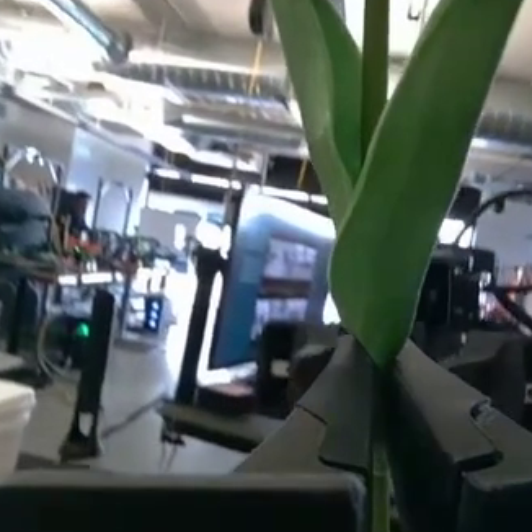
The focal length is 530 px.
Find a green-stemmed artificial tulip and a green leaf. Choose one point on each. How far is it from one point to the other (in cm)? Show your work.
Green-stemmed artificial tulip: pixel (387, 162), depth ≈ 8.4 cm
Green leaf: pixel (425, 134), depth ≈ 8.2 cm
Offset across the image ≈ 0.7 cm
Depth offset = 8.4 - 8.2 = 0.2 cm
Total distance = sqrt(offset across the image^2 + depth offset^2) = sqrt(0.7^2 + 0.2^2) = 0.7 cm
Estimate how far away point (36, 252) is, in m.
4.231
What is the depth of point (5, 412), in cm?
212.1
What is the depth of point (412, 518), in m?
0.084
